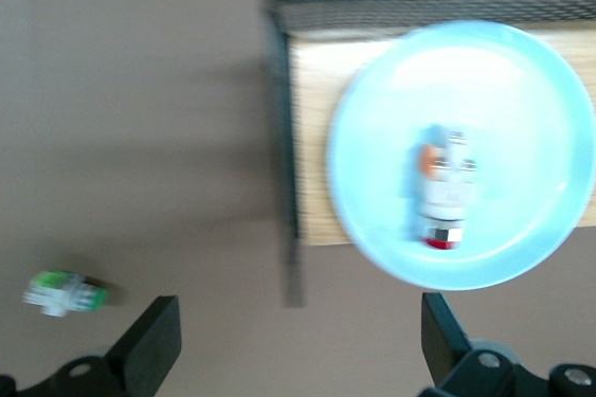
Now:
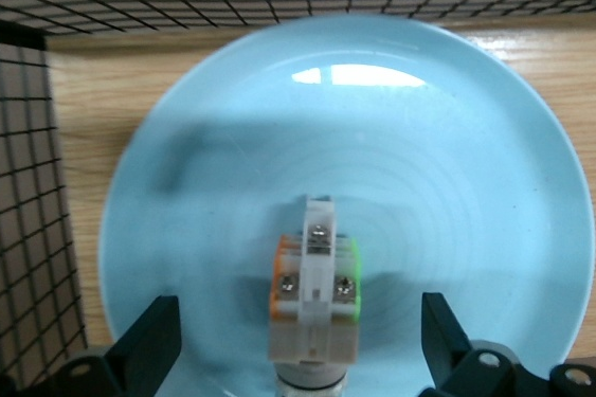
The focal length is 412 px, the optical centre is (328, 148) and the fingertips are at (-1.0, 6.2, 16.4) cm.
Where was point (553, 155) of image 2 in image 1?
[576, 100]
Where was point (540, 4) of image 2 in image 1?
[568, 14]
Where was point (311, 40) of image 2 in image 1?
[447, 36]
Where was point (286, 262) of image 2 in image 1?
[435, 151]
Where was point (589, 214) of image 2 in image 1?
[595, 133]
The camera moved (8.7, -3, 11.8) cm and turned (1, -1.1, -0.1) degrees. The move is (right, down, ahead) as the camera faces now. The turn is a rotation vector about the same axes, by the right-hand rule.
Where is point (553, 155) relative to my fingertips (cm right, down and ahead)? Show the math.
Same point in image 1: (576, 100)
Lens distortion: small
Without the rotation = (576, 100) rotated by (-1, 1.1, 0.1) degrees = (586, 107)
Parallax in y = 107 - 155 = -48 px
Pixels from centre = 107 - 148 = -41 px
Depth = (focal length * move down - pixels from centre * move ahead) / parallax = (412 * (-3) - (-41) * 11.8) / (-48) = (-1236 - (-483.8)) / (-48) = -752.2 / (-48) = 15.7 cm
Right of the camera = (x - centre x) * depth / focal length = (553 - 328) * 15.7 / 412 = 8.6 cm
Down from the camera = (y - centre y) * depth / focal length = (155 - 148) * 15.7 / 412 = 0.3 cm
From the fingertips = (right, down, depth) - fingertips = (8.6, 0.3, 15.7) - (-1.0, 6.2, 16.4) = (9.6, -5.9, -0.7) cm
Would the fingertips close on that exact spot? no
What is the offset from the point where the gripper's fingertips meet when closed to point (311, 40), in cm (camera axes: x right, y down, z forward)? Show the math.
Same point in image 1: (447, 36)
Lens distortion: small
Without the rotation = (447, 36) rotated by (-1, 1.1, 0.1) degrees = (455, 43)
Parallax in x = 455 - 311 = 144 px
Pixels from centre = 455 - 328 = 127 px
Depth = (focal length * move right - pixels from centre * move ahead) / parallax = (412 * 8.7 - 127 * 11.8) / 144 = (3584.4 - 1498.6) / 144 = 2085.8 / 144 = 14.5 cm
Right of the camera = (x - centre x) * depth / focal length = (311 - 328) * 14.5 / 412 = -0.6 cm
Down from the camera = (y - centre y) * depth / focal length = (40 - 148) * 14.5 / 412 = -3.8 cm
From the fingertips = (right, down, depth) - fingertips = (-0.6, -3.8, 14.5) - (-1.0, 6.2, 16.4) = (0.4, -10.0, -1.9) cm
Would the fingertips close on that exact spot? no
